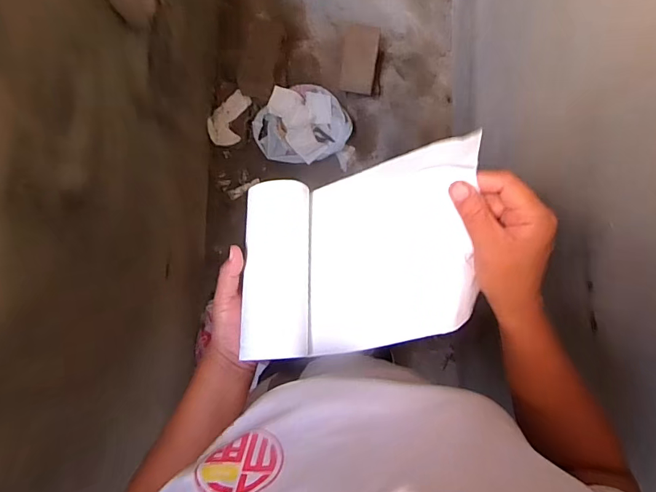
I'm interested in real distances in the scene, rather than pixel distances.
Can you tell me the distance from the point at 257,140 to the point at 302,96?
22.7 cm

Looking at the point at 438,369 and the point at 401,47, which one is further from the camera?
the point at 401,47

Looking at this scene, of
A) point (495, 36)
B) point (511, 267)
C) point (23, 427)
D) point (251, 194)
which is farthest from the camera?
point (495, 36)

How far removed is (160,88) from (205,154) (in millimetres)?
369

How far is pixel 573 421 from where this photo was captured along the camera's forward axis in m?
0.35

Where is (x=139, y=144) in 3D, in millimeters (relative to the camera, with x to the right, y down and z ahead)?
(-453, -249, 1065)

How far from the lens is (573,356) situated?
62.3cm

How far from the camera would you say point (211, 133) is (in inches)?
61.09

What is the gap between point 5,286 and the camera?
2.259ft

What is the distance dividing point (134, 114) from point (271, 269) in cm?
76.3

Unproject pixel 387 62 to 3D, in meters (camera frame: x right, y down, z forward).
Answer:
(0.237, -0.714, 1.600)

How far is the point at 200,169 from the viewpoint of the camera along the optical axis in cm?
147.7

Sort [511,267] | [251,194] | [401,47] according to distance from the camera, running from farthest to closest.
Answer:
[401,47] → [251,194] → [511,267]

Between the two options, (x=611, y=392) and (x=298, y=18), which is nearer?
(x=611, y=392)

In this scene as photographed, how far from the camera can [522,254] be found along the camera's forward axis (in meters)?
0.32

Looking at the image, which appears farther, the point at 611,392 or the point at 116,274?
the point at 116,274

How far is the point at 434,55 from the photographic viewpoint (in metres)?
1.64

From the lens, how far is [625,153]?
517 millimetres

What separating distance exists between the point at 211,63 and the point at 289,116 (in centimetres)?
38.3

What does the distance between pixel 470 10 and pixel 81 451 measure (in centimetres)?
159.6

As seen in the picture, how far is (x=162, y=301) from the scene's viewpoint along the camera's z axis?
1195 mm

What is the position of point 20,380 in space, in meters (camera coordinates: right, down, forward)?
(-0.489, 0.217, 0.721)

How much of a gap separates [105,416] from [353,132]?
1.16 meters
